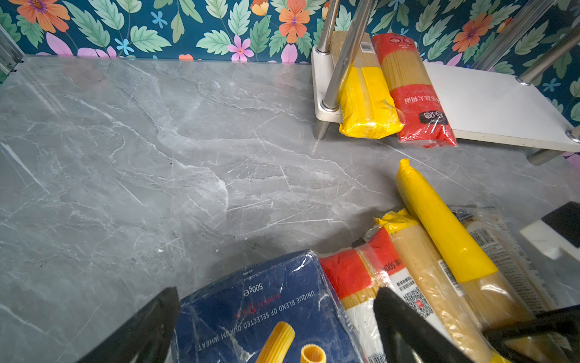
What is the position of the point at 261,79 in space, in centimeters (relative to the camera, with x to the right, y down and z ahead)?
(-4.3, -21.5, 45.5)

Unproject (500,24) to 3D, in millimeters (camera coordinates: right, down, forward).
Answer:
(589, -393, 542)

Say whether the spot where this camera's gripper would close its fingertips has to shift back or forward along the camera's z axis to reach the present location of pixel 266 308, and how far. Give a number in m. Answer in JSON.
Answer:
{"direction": "forward", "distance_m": 0.087}

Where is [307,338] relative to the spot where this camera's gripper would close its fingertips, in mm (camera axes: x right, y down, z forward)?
(23, 75, 79)

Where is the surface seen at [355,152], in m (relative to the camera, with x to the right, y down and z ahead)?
(0.141, -0.053, 0.380)

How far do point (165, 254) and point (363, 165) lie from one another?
336mm

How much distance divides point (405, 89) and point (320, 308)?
332 millimetres

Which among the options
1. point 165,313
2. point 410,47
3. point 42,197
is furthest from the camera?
point 410,47

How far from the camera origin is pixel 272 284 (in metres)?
0.191

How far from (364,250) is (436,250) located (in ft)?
0.340

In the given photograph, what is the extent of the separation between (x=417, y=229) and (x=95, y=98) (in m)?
0.562

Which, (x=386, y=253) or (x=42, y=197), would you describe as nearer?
(x=386, y=253)

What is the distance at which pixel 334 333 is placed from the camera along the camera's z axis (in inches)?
6.93

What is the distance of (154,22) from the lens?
0.422 metres

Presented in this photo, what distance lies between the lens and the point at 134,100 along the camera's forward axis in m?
0.379

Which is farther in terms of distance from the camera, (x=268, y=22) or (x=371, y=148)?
(x=268, y=22)

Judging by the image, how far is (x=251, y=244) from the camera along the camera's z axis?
273mm

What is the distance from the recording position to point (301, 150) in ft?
1.202

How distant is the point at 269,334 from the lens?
174mm

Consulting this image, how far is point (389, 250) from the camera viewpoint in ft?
0.737

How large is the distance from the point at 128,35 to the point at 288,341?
0.595 m

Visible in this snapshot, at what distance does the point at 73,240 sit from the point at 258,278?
0.796ft

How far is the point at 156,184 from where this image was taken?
300 mm

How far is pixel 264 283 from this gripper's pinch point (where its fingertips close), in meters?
0.104

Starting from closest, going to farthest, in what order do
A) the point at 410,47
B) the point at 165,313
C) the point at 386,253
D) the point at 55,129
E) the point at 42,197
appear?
the point at 165,313 → the point at 386,253 → the point at 42,197 → the point at 55,129 → the point at 410,47

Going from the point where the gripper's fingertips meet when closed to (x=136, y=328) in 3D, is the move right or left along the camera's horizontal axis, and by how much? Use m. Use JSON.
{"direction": "left", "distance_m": 0.047}

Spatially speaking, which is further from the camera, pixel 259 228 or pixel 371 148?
pixel 371 148
